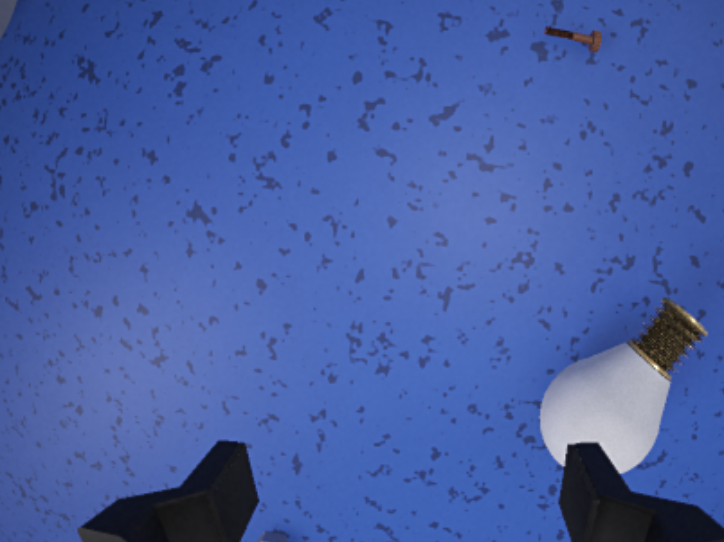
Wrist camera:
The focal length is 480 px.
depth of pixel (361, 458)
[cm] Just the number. 23.0
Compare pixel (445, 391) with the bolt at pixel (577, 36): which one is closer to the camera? bolt at pixel (577, 36)
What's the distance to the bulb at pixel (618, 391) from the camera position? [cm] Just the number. 15.9
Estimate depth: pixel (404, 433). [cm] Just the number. 22.3
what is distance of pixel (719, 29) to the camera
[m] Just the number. 0.160
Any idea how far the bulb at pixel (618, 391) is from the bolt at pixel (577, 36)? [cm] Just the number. 14.5
